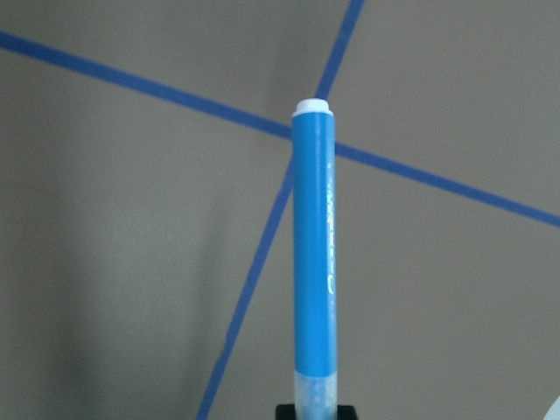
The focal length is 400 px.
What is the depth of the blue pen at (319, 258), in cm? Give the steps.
Actual size ≈ 1.4 cm
Edges: (293, 259), (335, 258)
Size in the image = √((335 - 293)² + (259 - 258)²) = 42 px
Distance = focal length × actual size / size in the image = 400 × 1.4 / 42 = 13.3 cm
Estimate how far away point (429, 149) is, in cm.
33.4
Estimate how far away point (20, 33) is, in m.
0.244
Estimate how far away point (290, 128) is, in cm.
30.3
